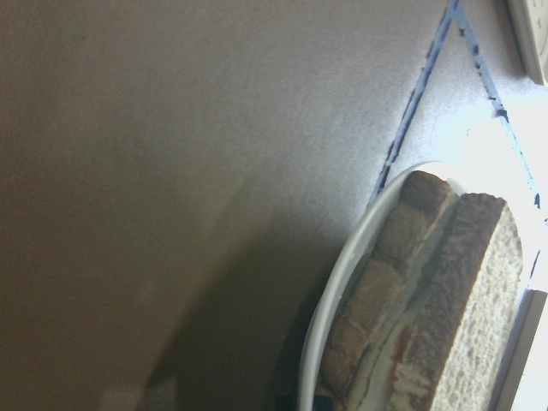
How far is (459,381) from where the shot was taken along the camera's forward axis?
146 mm

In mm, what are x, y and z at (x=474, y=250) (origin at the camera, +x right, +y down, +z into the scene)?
(76, 16, 151)

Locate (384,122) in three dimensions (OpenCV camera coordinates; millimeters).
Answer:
(53, -41, 191)

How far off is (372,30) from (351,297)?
114 mm

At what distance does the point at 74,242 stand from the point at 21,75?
4.2 centimetres

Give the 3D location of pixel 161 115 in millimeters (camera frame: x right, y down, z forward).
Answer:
(-33, -27, 115)

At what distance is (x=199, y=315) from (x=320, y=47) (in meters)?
0.109

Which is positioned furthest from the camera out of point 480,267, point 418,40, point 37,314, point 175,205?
point 418,40

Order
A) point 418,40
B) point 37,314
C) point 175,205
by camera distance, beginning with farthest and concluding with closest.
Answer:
point 418,40 → point 175,205 → point 37,314

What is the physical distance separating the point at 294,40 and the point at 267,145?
3.9 centimetres

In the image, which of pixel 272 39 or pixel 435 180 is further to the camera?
pixel 435 180

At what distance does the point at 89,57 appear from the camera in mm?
100

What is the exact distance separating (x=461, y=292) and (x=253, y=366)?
0.279 feet

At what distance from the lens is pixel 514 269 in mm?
175

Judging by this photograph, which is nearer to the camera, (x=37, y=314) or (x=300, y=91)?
(x=37, y=314)

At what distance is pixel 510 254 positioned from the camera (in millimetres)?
169

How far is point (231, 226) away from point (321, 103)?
6.2 cm

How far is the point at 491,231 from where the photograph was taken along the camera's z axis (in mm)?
153

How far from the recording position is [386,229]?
16.3cm

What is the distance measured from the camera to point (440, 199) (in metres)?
0.160

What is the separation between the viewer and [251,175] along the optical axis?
5.58 inches

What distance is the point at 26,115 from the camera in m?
0.093

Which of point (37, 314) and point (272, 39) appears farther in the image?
point (272, 39)
